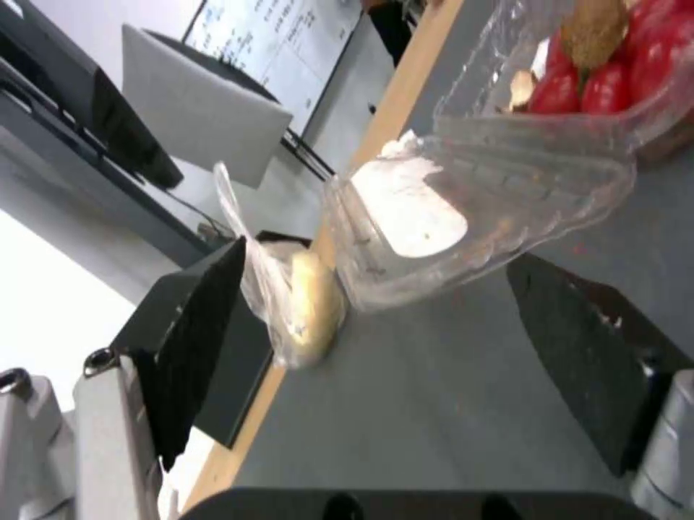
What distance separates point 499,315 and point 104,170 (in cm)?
77.5

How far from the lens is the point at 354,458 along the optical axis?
231 millimetres

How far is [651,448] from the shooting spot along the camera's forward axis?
73 millimetres

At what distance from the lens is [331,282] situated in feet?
1.11

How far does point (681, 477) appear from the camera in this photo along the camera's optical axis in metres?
0.07

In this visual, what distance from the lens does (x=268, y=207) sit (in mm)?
2996

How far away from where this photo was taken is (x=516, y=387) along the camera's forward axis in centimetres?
15.0

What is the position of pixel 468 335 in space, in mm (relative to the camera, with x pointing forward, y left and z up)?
(190, -67, -30)

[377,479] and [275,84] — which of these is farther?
[275,84]

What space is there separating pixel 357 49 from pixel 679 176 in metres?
3.33

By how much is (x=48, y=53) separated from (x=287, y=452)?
1.995 feet

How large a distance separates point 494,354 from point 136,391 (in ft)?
0.49

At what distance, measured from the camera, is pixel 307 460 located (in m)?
0.29

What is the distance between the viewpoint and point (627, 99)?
5.70 inches

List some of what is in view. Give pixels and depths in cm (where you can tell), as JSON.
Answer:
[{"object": "small knotted bag", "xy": [304, 305], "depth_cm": 31.3}, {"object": "tray", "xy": [463, 204]}]

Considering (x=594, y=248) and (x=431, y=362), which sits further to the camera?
(x=431, y=362)

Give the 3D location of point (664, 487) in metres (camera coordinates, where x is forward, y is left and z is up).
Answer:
(0.070, -0.064, -0.034)

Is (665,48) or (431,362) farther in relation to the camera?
(431,362)
